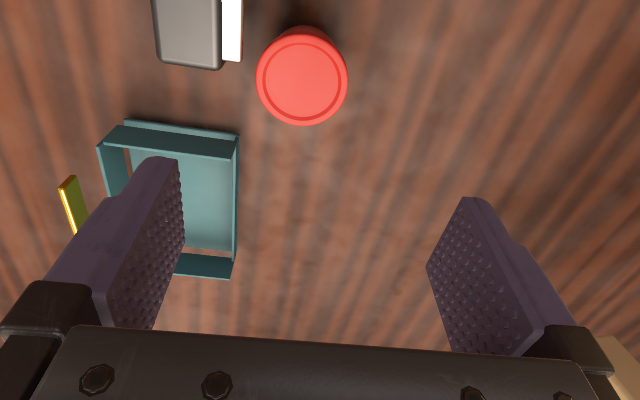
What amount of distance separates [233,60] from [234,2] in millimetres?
36

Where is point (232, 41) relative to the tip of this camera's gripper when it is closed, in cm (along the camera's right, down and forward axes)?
(-5.8, -11.3, 11.1)

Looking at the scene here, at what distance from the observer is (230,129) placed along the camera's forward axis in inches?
12.81

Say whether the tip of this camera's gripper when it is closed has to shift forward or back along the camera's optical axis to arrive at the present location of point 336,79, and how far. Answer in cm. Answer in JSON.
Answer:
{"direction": "forward", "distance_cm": 11.8}

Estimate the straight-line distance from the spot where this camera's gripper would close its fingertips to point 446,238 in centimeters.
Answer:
4.8

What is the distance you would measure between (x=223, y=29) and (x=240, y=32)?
11 mm

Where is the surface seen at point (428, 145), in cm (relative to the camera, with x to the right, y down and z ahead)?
(10.1, -5.1, 33.5)

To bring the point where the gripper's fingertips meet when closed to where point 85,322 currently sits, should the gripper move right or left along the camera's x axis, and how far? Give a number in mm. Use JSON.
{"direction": "left", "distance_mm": 46}

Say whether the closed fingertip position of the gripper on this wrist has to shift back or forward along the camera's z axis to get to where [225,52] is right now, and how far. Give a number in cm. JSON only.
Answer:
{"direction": "forward", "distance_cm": 11.5}

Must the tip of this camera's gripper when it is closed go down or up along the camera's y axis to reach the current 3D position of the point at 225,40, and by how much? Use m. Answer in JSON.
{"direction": "up", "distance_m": 0.114}

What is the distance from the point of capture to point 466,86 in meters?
0.301

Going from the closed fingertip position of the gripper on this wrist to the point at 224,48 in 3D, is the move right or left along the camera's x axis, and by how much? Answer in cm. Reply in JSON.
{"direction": "left", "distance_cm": 6.4}

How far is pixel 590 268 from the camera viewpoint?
437 millimetres

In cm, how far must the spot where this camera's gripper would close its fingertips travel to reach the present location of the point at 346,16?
20.0

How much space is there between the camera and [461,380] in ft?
0.212

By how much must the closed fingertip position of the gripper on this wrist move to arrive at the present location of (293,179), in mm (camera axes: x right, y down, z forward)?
(-25, -27, 227)

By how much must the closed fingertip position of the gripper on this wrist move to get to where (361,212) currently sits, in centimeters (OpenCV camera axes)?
(4.5, 0.6, 25.3)

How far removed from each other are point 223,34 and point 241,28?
13 millimetres

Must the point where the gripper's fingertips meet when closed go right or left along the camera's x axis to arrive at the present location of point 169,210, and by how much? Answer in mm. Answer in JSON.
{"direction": "left", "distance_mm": 45}

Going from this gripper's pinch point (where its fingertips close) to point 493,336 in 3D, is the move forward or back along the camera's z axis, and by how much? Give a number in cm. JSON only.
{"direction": "back", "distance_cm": 3.2}
